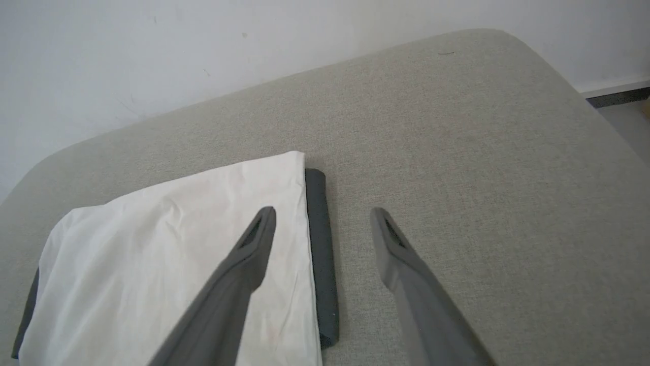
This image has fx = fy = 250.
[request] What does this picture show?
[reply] A two-fingered gripper is held above a grey-beige fabric-like surface, where a white cloth lies over a dark grey item beside a white wall.
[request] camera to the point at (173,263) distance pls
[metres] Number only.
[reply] 0.252
